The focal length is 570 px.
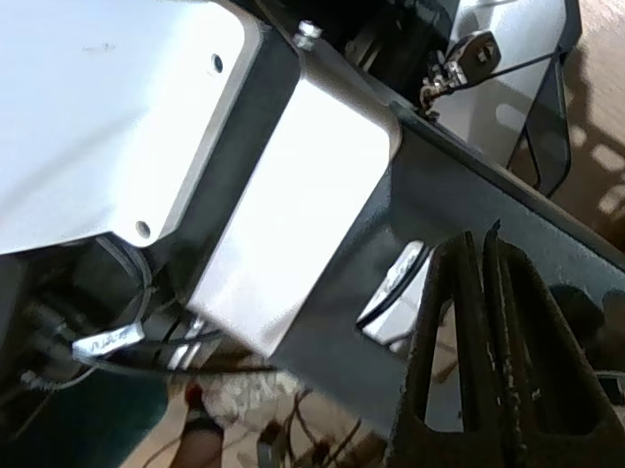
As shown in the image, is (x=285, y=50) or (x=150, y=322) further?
(x=150, y=322)

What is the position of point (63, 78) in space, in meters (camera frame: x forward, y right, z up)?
(0.219, -0.085, 0.054)

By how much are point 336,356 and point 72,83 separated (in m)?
0.167

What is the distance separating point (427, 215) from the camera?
0.842 ft

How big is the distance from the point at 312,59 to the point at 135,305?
0.568 ft

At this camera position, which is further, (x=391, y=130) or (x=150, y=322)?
(x=150, y=322)

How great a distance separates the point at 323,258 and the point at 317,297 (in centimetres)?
2.1

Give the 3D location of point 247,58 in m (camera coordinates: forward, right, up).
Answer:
(0.269, -0.028, 0.079)

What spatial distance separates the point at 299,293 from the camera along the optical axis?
0.290m

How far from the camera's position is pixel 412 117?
0.251m

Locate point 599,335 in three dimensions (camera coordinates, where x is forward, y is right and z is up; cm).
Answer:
(23.6, 12.8, -4.5)

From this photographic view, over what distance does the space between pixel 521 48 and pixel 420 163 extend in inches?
13.14

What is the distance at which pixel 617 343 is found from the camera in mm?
231

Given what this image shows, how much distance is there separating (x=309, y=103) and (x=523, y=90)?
1.156 ft

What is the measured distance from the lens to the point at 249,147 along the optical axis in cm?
27.7

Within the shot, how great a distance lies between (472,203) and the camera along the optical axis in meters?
0.248

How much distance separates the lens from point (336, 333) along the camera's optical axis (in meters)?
0.290

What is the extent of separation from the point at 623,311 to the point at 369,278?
0.388 ft

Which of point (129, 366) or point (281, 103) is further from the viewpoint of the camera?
point (129, 366)

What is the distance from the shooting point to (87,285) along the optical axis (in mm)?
351

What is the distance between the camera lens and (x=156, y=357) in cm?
36.3
